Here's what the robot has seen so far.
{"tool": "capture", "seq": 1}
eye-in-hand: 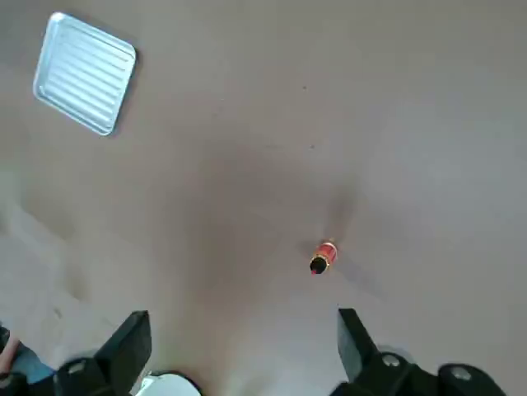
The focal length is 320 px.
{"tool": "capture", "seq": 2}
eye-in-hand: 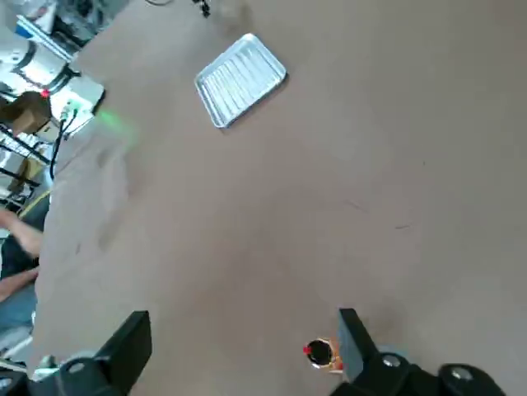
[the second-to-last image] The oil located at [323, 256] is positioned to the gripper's right.
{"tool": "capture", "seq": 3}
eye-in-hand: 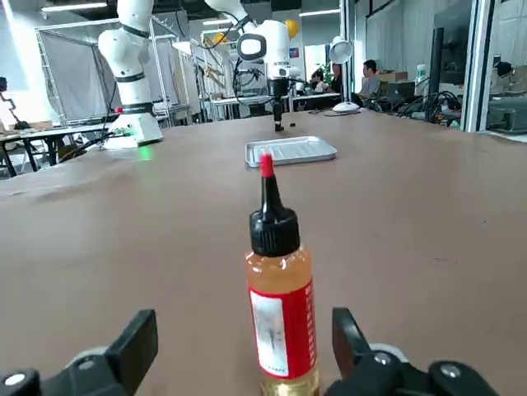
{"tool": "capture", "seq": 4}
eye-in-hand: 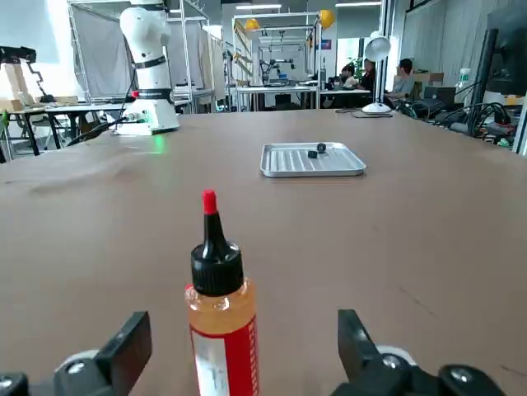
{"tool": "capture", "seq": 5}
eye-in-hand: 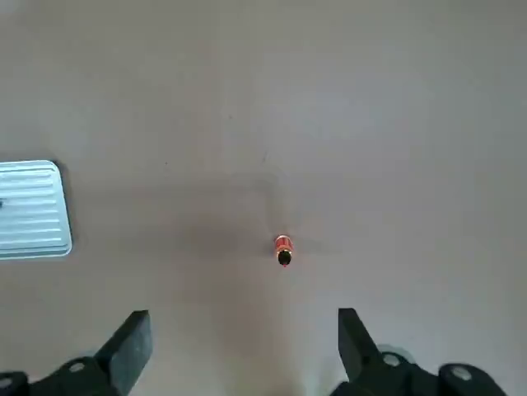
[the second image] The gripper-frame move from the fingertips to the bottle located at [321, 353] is 3 inches to the right, 5 inches down and 6 inches forward.
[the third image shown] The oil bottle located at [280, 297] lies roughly 1 inch from the fingertips.
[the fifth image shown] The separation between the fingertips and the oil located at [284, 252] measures 17 inches.
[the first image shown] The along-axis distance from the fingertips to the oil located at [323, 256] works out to 12 inches.
